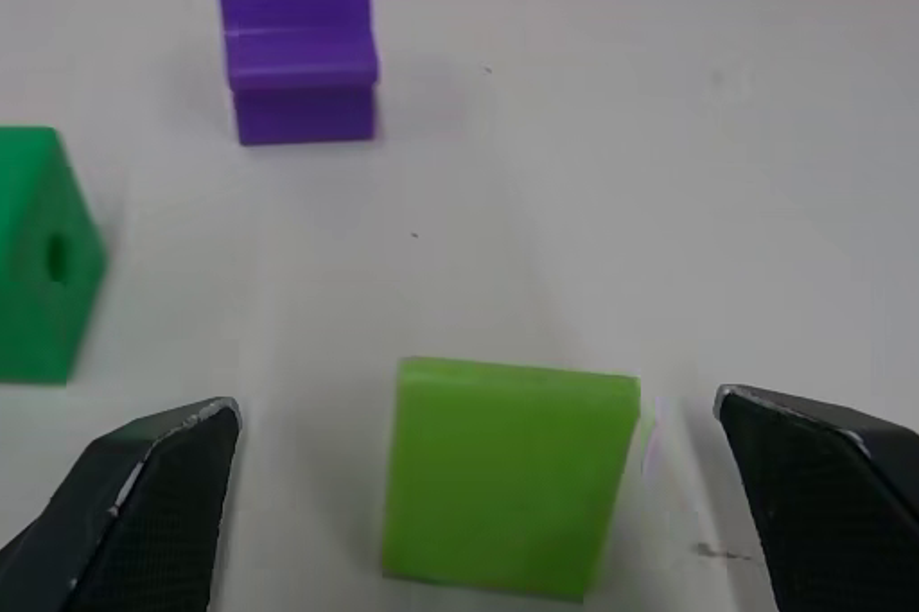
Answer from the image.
Seen by the camera, which item is not farther left, the purple block at <297, 22> or the light green block at <508, 456>?
1) the light green block
2) the purple block
1
If someone who confuses left with right were asked to point at the object on the left here, which would they point at, the purple block at <297, 22> or the light green block at <508, 456>?
1) the light green block
2) the purple block
1
